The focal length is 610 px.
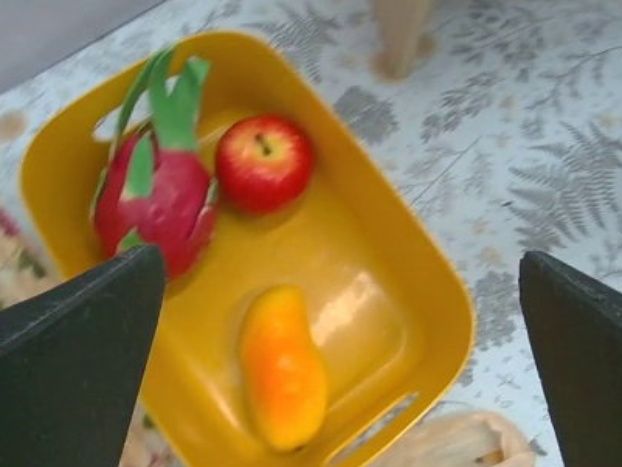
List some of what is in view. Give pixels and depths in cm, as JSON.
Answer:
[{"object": "red-and-green dragon fruit", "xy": [155, 185], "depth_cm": 43.5}, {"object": "red apple", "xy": [264, 162], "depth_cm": 46.9}]

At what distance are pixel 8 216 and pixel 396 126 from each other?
1.145ft

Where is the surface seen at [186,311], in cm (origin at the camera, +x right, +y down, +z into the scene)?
(-10.1, 6.2, 50.9)

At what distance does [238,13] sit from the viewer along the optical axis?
58.8 cm

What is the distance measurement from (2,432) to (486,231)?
48.9 centimetres

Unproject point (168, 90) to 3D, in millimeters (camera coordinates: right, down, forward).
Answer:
(-109, -109, 465)

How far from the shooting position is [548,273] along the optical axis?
128mm

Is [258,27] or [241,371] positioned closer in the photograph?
[241,371]

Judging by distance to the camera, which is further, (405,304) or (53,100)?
(53,100)

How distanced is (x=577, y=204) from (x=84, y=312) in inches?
20.31

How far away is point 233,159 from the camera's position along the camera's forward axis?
46.6 centimetres

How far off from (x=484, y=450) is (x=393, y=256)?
0.167 meters

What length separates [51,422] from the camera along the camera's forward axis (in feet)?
0.328

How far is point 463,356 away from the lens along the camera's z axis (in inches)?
15.50

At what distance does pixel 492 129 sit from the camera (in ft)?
1.830

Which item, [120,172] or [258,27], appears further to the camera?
[258,27]

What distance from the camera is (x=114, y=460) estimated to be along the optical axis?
12.7 cm

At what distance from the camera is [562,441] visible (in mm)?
122
